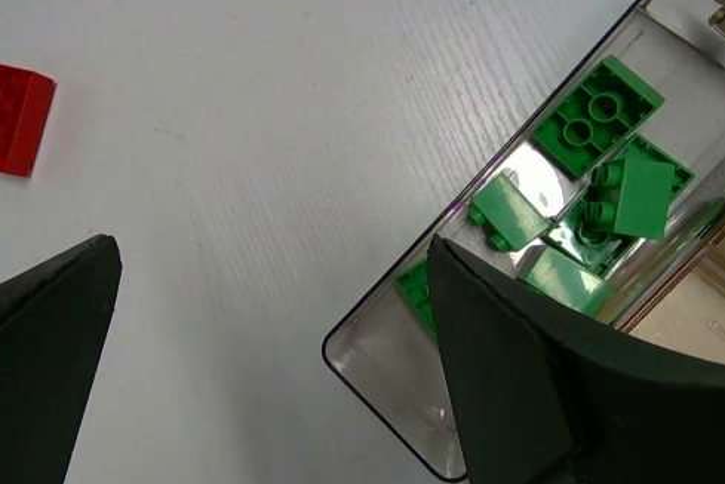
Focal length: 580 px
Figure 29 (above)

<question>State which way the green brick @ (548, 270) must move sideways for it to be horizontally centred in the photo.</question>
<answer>left</answer>
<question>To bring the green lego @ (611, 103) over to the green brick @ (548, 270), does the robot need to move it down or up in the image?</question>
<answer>down</answer>
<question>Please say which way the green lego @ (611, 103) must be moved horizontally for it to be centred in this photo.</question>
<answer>left</answer>
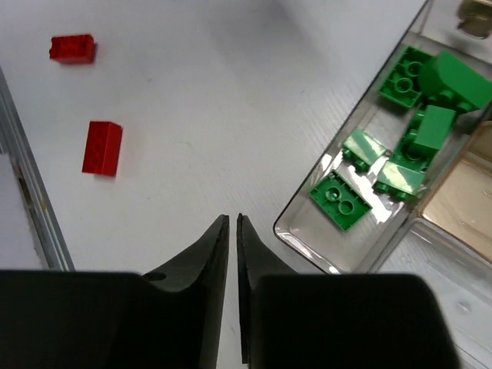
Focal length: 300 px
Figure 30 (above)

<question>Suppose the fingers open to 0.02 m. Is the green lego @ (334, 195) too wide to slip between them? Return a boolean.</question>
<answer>true</answer>
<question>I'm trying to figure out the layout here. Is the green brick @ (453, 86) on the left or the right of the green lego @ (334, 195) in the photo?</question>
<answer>right</answer>
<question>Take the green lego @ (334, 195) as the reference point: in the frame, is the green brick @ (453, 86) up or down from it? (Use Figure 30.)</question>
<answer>up</answer>
